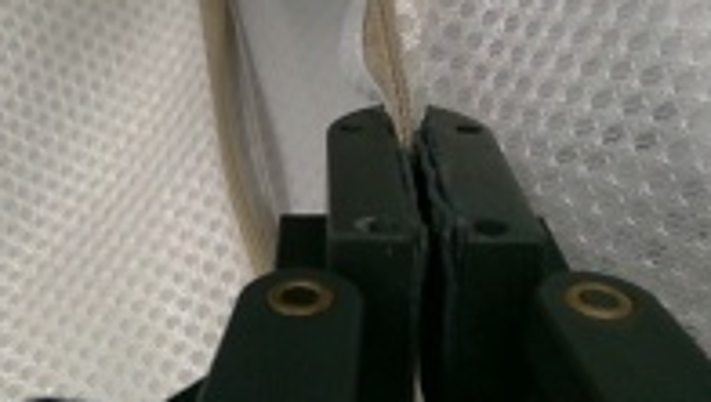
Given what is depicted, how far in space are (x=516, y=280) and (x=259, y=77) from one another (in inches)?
4.15

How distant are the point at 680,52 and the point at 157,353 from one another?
0.106 metres

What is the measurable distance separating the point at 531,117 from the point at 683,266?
33 mm

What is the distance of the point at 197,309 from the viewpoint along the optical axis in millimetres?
153

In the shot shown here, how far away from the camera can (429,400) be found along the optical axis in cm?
8.2

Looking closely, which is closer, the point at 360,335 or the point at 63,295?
the point at 360,335

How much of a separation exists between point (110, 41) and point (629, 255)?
0.117 meters

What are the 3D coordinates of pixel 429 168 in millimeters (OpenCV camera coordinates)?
(9, -4, 93)

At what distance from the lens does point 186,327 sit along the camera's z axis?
0.152m

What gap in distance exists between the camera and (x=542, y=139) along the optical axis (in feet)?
0.445

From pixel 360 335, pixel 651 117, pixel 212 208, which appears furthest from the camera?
pixel 212 208

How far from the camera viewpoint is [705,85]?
111 millimetres

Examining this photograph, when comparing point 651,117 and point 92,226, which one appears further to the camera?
point 92,226

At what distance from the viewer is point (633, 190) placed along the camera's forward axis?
0.417 ft

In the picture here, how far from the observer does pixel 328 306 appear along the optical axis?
0.228 feet

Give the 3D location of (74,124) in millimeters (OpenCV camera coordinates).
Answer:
(-62, -17, 169)

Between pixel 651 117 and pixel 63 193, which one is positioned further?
pixel 63 193

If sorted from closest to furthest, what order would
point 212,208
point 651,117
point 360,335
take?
point 360,335 < point 651,117 < point 212,208

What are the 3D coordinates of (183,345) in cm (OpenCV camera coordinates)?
(-3.2, 2.7, 15.1)

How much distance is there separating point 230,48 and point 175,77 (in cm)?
1.3

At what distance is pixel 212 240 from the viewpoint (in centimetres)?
15.7

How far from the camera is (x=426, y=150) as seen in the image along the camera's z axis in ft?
0.320

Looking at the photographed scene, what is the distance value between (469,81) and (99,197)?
8.1 cm
